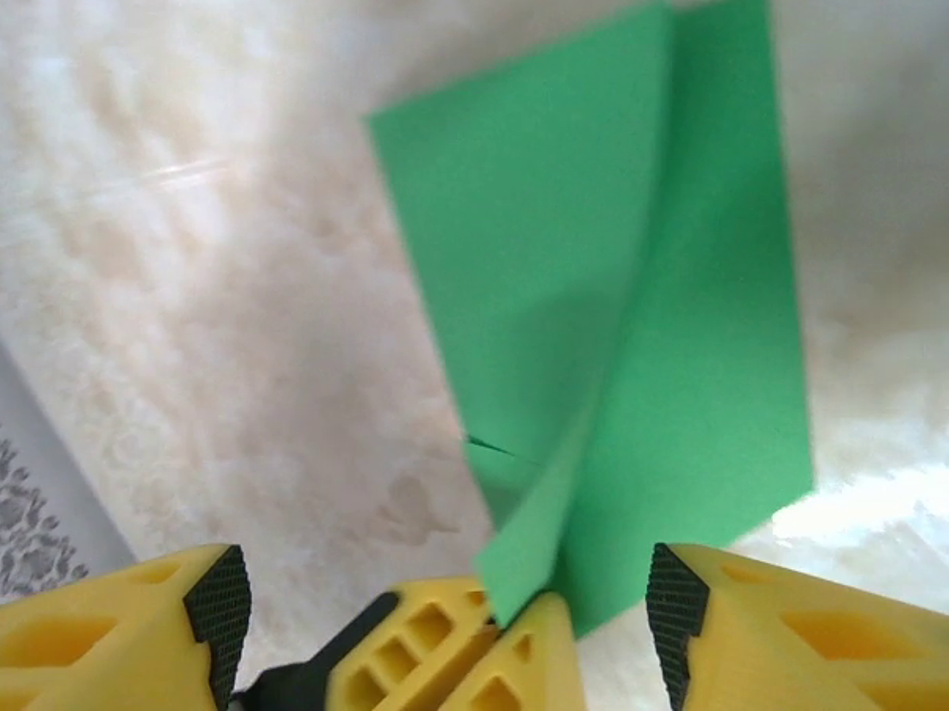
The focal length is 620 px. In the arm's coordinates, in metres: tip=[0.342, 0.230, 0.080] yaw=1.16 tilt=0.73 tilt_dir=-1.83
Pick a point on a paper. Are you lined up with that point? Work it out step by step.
Paper: pixel (587, 191)
Where the gripper would land, going straight down: (651, 377)
Error right in the picture ≈ -0.021 m
Error up in the picture ≈ 0.038 m
Picture right, in the arm's axes = (cos(yaw), sin(yaw)) = (cos(1.16), sin(1.16)) = (0.399, 0.917)
Picture up, in the arm's axes = (-sin(yaw), cos(yaw)) = (-0.917, 0.399)
Move = error right × picture right + error up × picture up = -0.021 × (0.399, 0.917) + 0.038 × (-0.917, 0.399) = (-0.043, -0.004) m
New position = tip + move = (0.342, 0.230) + (-0.043, -0.004) = (0.299, 0.226) m
Length of the move = √((-0.043)² + (-0.004)²) = 0.043 m
Lined up (within 0.02 m)? 0.043 ≥ 0.02, so no
